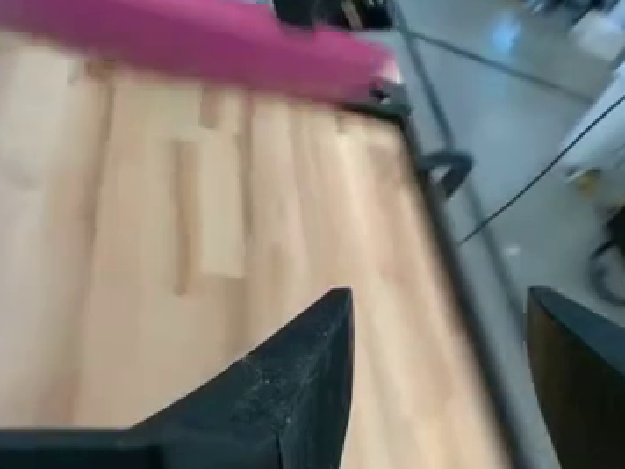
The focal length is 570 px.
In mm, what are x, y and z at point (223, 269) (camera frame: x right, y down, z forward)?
(-82, 33, 566)

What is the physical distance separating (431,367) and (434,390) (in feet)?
0.084

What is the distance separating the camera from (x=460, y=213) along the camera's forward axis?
7.346 ft

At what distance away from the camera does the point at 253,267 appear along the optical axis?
1.908 ft

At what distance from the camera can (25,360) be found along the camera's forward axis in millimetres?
451

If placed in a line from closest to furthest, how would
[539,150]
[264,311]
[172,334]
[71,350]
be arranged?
[71,350] → [172,334] → [264,311] → [539,150]

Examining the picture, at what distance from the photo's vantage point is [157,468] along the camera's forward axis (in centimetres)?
3.7

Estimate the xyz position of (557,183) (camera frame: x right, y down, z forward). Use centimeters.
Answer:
(124.0, -25.6, 272.7)

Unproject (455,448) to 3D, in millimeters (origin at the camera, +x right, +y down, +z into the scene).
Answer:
(138, 206, 539)

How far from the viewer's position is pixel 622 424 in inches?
2.66

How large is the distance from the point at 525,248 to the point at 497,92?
119.6 centimetres

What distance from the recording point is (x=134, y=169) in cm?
60.2

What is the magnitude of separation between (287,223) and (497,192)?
200.3cm

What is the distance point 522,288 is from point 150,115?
177.6cm

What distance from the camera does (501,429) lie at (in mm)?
570

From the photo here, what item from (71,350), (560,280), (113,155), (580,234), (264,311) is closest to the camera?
(71,350)

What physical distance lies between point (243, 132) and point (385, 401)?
35.7 centimetres

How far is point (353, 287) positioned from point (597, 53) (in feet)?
15.070

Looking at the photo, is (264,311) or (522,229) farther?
(522,229)

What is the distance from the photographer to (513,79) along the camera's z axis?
10.785 ft

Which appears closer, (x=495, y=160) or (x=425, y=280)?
(x=425, y=280)

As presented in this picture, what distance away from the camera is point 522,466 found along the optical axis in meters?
0.540

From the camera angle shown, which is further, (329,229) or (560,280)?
(560,280)
